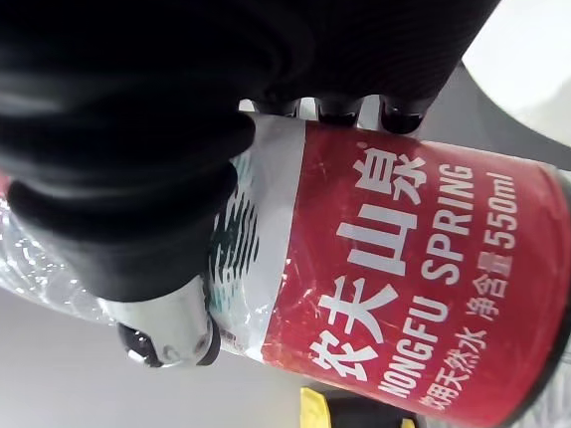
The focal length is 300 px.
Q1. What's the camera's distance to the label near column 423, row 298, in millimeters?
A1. 75 mm

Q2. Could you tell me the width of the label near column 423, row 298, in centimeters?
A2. 7.0 cm

